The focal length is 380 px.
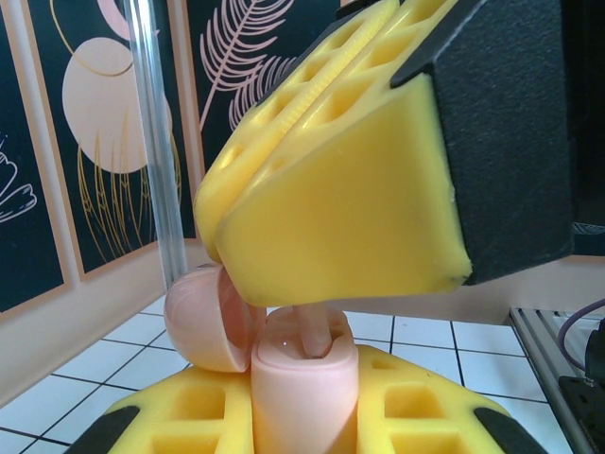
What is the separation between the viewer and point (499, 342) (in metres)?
0.600

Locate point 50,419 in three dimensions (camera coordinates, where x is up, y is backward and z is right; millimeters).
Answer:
(-245, -477, -322)

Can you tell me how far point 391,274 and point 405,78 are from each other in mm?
29

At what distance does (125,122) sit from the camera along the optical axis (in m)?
0.747

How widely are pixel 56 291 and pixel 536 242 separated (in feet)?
2.333

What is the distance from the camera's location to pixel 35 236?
0.575 metres

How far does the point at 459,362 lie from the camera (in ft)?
1.824

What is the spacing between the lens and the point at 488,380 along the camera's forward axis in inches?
20.22

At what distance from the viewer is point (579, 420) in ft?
1.415

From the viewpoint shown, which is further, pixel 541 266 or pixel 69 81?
pixel 541 266

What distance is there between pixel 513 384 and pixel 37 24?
0.872 metres

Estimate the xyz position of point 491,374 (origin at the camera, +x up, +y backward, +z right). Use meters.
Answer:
(-0.206, -0.527, 0.271)

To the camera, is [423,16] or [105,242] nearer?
[423,16]

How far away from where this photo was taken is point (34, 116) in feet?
1.862

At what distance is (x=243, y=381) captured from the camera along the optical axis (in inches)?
2.77

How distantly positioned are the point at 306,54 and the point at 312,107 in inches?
1.30

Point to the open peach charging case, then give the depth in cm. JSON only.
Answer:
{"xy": [302, 379], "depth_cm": 6.1}

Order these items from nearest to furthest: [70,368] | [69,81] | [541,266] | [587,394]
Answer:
[587,394] → [70,368] → [69,81] → [541,266]

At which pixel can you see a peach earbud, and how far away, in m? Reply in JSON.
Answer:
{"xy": [311, 333], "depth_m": 0.069}
